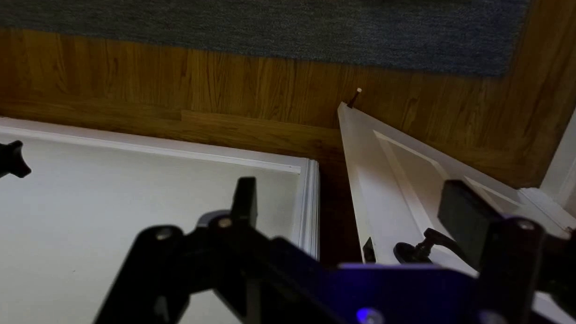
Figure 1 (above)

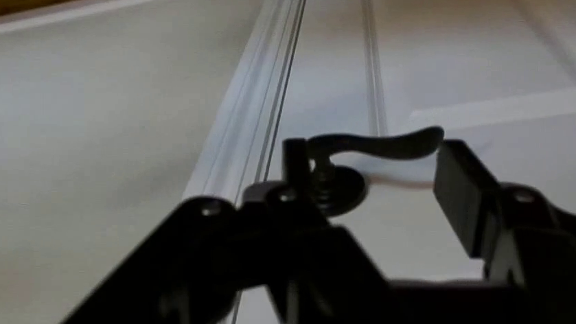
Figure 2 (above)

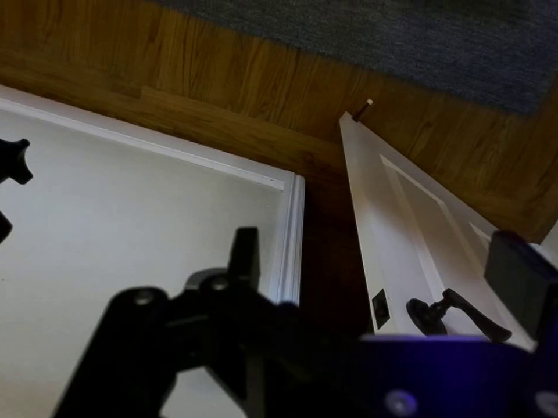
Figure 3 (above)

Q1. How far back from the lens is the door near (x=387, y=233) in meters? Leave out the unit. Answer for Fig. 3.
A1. 0.76

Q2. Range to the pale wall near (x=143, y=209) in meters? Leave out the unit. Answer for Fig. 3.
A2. 1.09

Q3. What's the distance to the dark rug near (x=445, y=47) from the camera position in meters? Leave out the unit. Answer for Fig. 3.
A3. 1.33

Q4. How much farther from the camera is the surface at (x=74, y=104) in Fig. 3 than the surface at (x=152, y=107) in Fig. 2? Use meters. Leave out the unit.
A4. 0.80

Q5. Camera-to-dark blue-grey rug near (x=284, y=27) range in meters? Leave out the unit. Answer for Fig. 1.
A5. 1.33

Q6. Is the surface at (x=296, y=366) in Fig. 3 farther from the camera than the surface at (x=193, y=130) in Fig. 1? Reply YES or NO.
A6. NO.

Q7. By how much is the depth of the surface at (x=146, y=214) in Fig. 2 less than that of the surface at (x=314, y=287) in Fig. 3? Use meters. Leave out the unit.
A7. 1.25

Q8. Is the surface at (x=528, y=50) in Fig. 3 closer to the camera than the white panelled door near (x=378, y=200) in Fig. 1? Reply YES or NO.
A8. NO.

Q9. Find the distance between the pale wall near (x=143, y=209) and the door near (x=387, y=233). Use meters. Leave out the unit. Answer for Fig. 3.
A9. 0.63

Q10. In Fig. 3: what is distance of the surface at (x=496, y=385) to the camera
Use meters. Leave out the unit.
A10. 0.08

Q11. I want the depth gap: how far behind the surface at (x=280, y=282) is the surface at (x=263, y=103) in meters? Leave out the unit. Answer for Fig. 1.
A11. 1.38

